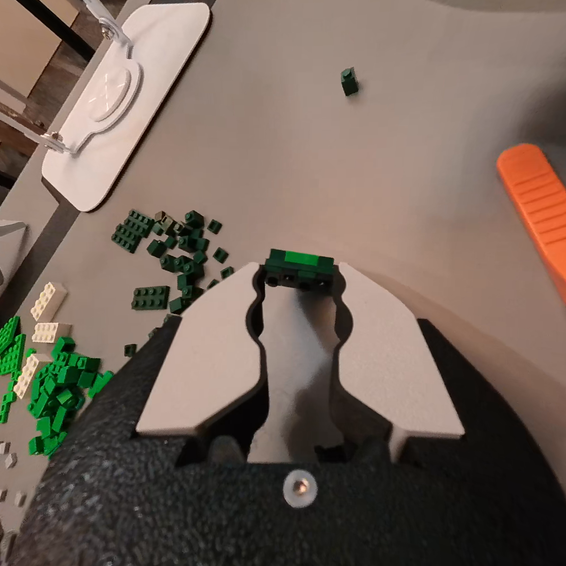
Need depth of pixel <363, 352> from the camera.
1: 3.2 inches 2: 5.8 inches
1: 3.2 inches
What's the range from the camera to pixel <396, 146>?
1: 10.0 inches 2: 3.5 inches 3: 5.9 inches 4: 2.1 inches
3: 5.9 inches
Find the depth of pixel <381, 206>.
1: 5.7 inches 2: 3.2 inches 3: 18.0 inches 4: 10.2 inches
1: 5.7 inches
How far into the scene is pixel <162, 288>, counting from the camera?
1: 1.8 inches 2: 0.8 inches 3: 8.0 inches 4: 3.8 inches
3: 8.0 inches
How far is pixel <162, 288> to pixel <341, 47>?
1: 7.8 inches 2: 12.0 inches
1: 7.8 inches
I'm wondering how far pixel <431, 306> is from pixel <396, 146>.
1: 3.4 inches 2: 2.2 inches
1: 3.4 inches
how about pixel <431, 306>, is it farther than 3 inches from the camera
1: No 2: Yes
2: Yes
